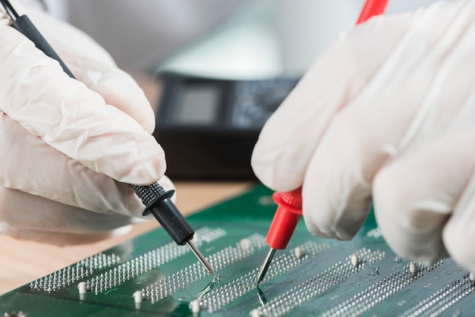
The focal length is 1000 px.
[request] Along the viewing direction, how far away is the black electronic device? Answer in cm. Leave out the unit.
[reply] 46.4
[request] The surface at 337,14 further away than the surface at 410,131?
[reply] Yep
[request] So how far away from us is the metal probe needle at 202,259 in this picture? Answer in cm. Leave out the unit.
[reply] 32.7
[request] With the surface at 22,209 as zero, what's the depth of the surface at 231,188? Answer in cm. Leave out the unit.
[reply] 11.5
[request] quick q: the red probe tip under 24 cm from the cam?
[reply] Nope
